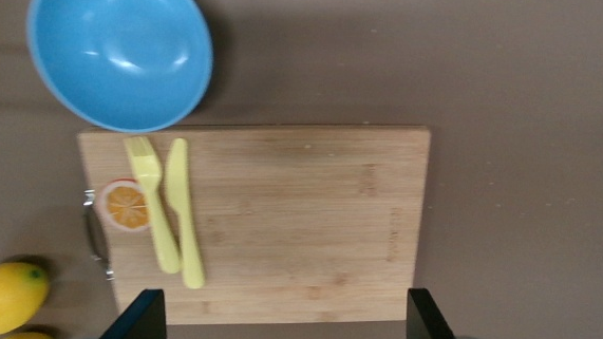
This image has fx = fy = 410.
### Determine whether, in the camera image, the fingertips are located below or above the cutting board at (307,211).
Below

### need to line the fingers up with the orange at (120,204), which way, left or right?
Left

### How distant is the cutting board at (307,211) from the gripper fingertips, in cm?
Roughly 25.1cm

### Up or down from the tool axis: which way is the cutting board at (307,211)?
Down

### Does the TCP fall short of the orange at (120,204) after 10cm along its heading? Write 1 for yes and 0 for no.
1

